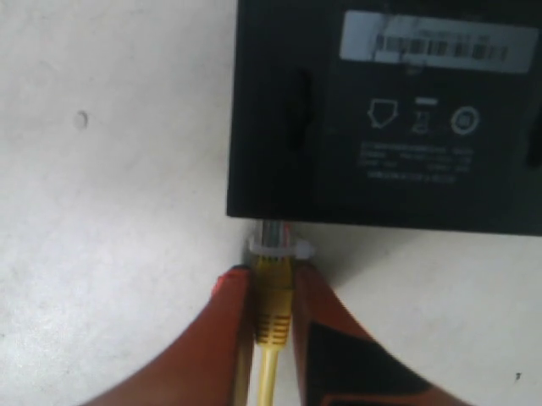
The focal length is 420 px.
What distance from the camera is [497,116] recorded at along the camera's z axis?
90 mm

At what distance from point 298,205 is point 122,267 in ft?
0.202

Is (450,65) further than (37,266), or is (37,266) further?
(37,266)

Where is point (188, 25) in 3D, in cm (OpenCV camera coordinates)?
(-2.0, -3.9, 10.4)

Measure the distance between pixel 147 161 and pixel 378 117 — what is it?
62 mm

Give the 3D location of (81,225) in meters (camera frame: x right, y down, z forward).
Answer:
(-0.054, 0.012, 0.120)

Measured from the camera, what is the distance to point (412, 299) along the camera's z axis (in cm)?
13.3

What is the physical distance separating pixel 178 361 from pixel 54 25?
0.274ft

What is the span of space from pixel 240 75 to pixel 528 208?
72 millimetres

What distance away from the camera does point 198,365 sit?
0.070 metres

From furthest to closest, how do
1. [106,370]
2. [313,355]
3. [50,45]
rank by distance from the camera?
[106,370] > [50,45] > [313,355]

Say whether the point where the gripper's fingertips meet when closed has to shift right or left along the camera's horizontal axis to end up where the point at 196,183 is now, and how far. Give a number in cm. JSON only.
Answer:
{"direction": "left", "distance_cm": 2.2}

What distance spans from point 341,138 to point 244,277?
1.69 inches

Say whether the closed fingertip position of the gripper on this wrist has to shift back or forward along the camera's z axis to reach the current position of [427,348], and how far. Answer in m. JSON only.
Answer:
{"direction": "forward", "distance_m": 0.020}

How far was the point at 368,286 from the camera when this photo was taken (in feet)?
0.430

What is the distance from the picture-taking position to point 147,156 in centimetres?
11.4

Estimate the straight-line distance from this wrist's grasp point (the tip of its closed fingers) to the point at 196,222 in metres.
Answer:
0.031

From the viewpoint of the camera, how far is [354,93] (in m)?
0.087

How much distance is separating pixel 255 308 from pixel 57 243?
0.199 feet

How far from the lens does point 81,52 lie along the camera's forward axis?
0.343 feet

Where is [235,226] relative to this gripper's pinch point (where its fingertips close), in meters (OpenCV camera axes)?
(-0.012, -0.020, 0.002)

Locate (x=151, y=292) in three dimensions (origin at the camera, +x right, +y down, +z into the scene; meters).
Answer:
(-0.036, 0.033, 0.128)

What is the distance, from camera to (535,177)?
0.312ft

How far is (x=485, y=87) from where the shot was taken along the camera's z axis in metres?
0.088

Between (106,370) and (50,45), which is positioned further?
(106,370)

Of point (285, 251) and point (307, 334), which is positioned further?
point (285, 251)

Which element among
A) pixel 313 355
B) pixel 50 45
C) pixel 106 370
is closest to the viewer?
pixel 313 355
